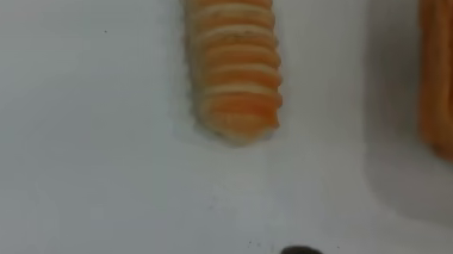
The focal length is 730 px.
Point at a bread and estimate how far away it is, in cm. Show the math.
Position in the image: (231, 39)
Endpoints: (189, 52), (276, 42)
Size in pixels = sqrt((276 - 189)^2 + (52 - 42)^2) = 88 px
Physical size: about 6.2 cm
Depth = focal length * physical size / size in pixels = 730 * 6.2 / 88 = 51.4 cm
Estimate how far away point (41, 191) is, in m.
0.49
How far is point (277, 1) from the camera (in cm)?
55.9
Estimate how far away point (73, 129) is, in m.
0.51
